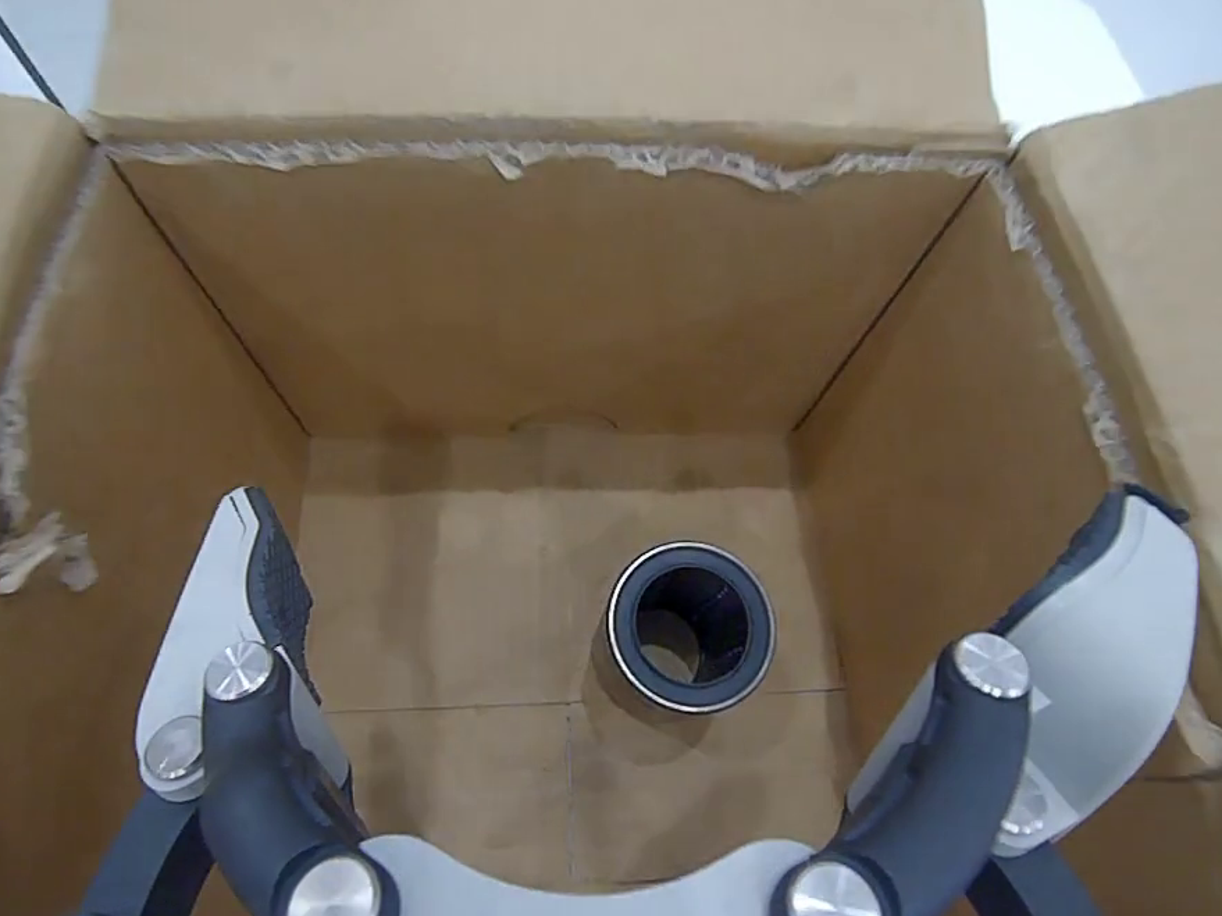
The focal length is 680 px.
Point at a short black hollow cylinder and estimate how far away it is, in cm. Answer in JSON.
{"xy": [687, 624], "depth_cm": 25.4}
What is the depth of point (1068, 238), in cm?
16.5
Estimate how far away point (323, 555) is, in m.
0.278
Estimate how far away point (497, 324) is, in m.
0.242
